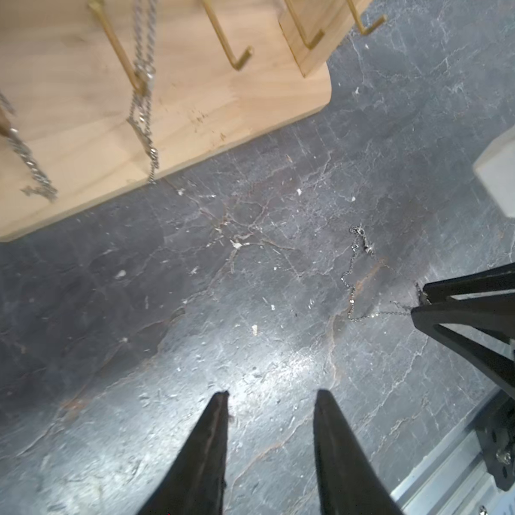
From the end effector fingertips to the jewelry display stand located at [86, 147] it is fifteen centimetres.
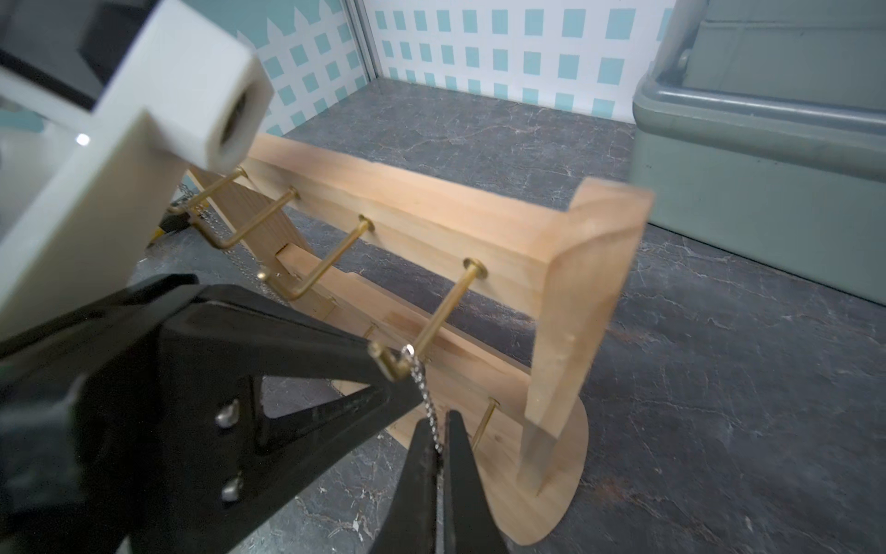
From the end effector fingertips to the gold hook located at [446, 307] it is five centimetres.
